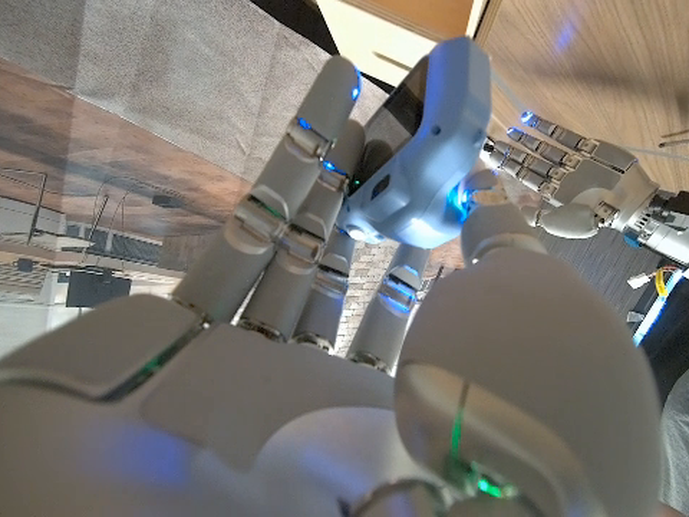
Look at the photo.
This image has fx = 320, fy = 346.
- Which is closer to the camera if you compare the point at (x=40, y=115) and the point at (x=531, y=94)?
= point at (x=40, y=115)
- depth from camera for the point at (x=282, y=19)
Report lengths in inches.
= 21.7
- Depth comparison between the point at (x=296, y=86) and the point at (x=112, y=105): which is farther?
= point at (x=296, y=86)
